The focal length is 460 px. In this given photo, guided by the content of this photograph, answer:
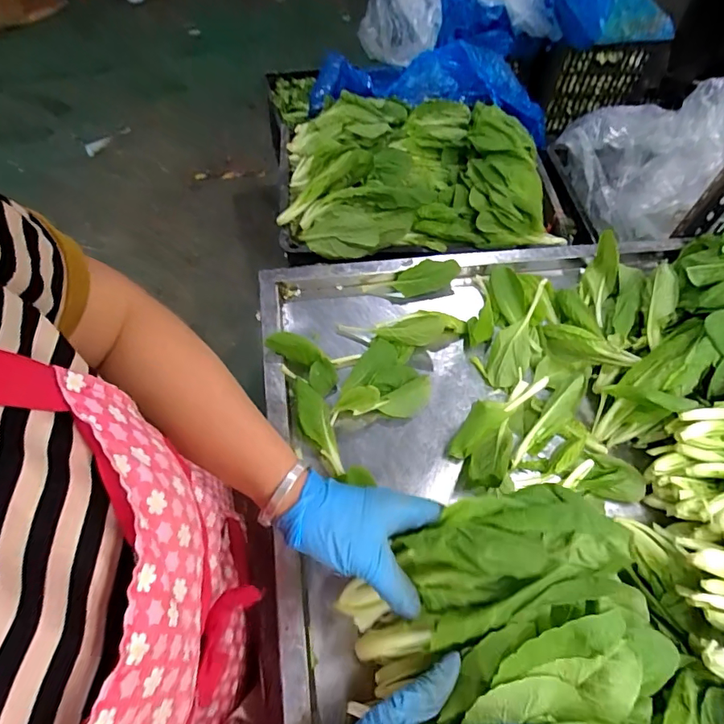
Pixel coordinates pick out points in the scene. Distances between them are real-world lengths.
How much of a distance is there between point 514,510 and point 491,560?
5.3 centimetres

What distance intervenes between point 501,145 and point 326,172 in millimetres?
292

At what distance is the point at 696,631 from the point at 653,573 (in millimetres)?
49

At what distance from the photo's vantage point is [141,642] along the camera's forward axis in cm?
17.3

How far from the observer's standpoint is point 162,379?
12.84 inches

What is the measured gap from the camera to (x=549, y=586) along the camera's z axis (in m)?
0.273

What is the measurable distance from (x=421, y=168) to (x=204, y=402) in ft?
2.042

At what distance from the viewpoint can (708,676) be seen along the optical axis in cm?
32.0

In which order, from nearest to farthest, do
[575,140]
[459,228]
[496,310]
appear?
[496,310], [459,228], [575,140]

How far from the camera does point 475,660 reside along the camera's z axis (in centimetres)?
28.4

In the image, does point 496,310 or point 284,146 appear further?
point 284,146

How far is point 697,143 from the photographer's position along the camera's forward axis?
2.813 ft

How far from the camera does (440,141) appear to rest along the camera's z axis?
82.2 centimetres

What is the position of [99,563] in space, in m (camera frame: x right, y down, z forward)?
(-0.110, 0.085, 0.195)

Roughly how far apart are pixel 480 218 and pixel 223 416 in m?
0.561

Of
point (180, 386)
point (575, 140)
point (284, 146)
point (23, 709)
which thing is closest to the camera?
point (23, 709)

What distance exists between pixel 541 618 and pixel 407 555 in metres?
0.096

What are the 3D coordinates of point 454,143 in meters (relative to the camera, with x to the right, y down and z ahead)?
(0.161, -0.374, 0.801)

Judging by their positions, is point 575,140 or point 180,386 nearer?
point 180,386

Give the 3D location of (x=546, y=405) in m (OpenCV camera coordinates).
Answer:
(0.195, 0.046, 0.470)

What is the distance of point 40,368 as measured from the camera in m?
0.205

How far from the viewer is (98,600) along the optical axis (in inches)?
7.48

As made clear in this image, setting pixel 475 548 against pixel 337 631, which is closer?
pixel 475 548
